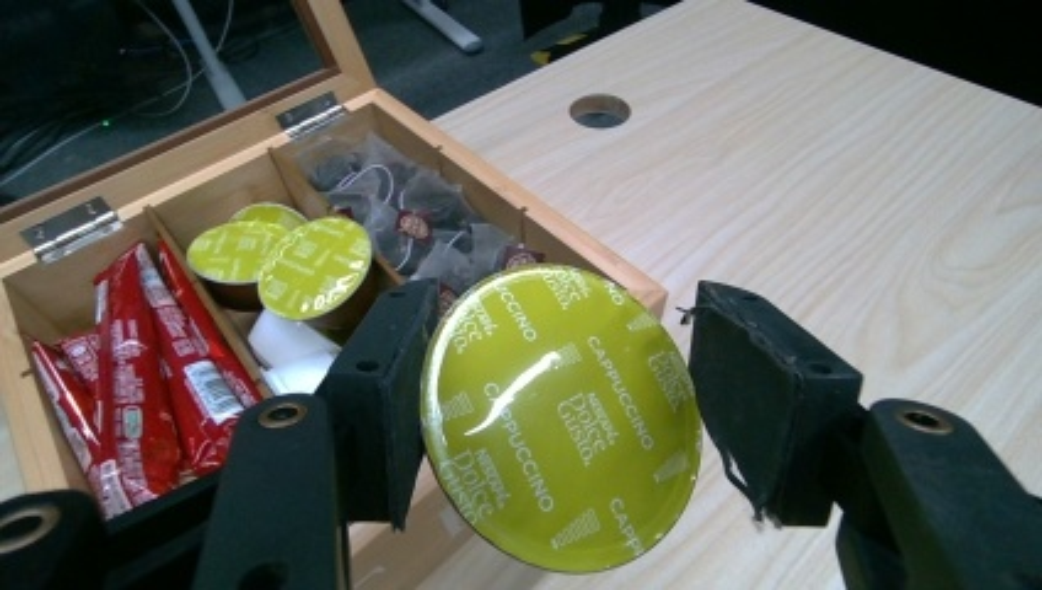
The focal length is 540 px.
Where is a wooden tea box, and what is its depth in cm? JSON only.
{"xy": [170, 190], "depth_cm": 28.5}
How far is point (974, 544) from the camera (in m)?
0.048
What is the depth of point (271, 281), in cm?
23.5
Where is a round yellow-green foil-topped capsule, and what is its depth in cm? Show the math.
Pixel: (561, 424)
Edges: (421, 419), (699, 419)
Size in pixels = 699 − 421 = 278 px
Physical size ≈ 4.3 cm
Distance = focal length × physical size / size in pixels = 540 × 4.3 / 278 = 8.4 cm
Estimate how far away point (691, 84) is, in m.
0.453
